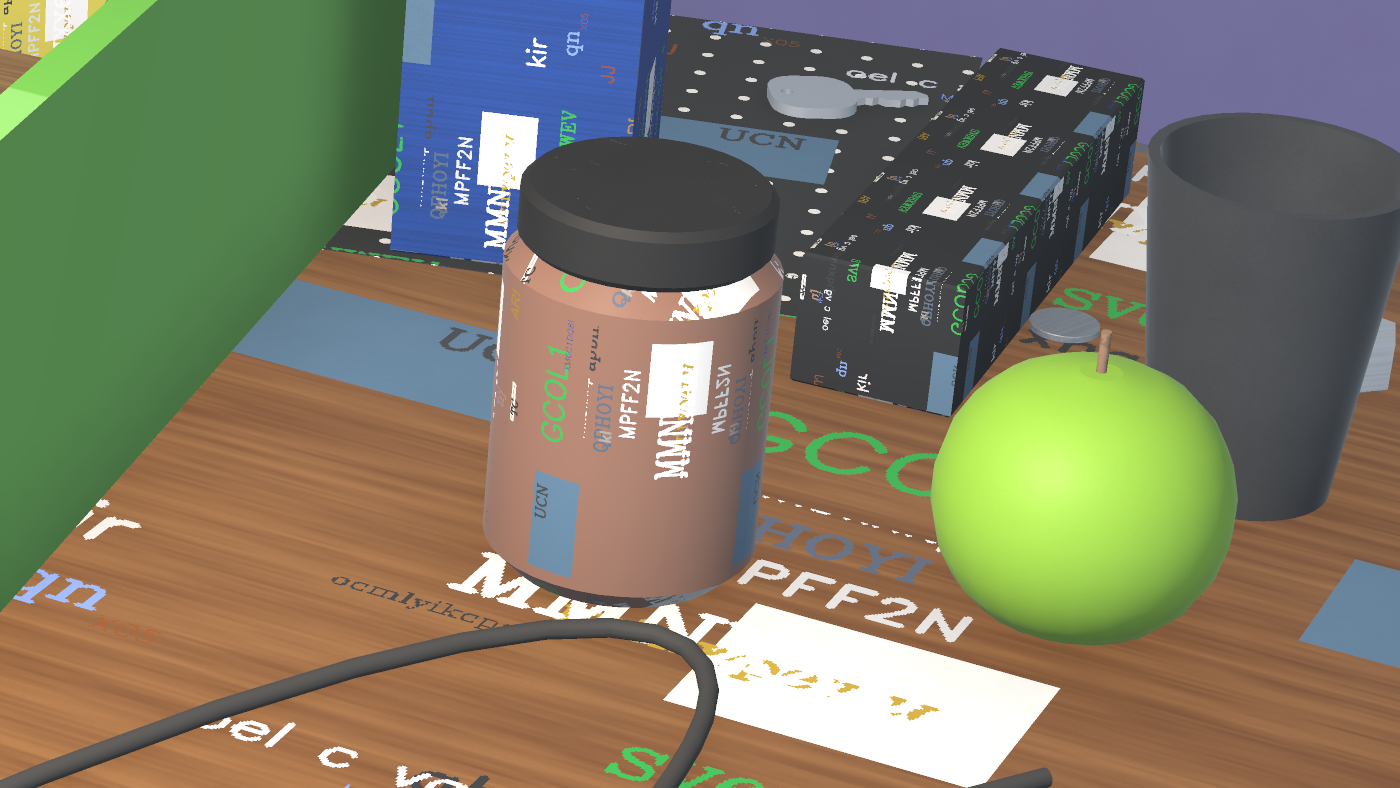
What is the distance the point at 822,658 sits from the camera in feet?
3.51

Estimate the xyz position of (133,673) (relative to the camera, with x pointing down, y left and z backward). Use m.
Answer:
(0.063, 0.128, -1.035)

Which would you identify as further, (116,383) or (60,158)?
(116,383)

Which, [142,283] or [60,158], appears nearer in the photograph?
[60,158]

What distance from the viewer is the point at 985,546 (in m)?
1.06

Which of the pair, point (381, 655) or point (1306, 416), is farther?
point (1306, 416)

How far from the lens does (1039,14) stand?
1.73m

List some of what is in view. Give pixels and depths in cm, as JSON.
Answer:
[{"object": "box", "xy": [966, 232], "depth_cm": 121.3}, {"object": "jar", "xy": [633, 371], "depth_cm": 105.1}]

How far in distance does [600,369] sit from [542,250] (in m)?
0.03

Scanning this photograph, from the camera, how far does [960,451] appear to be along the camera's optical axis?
1.07 metres

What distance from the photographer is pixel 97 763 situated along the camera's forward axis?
3.263 ft

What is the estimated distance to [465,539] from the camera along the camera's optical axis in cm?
110.9

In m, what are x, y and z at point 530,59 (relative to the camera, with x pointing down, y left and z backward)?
(-0.090, 0.045, -1.231)

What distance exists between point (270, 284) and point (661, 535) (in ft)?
0.62

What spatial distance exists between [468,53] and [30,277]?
0.750ft

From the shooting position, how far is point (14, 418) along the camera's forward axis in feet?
3.41

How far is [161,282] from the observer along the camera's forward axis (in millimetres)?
1125

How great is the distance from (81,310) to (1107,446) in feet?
0.79
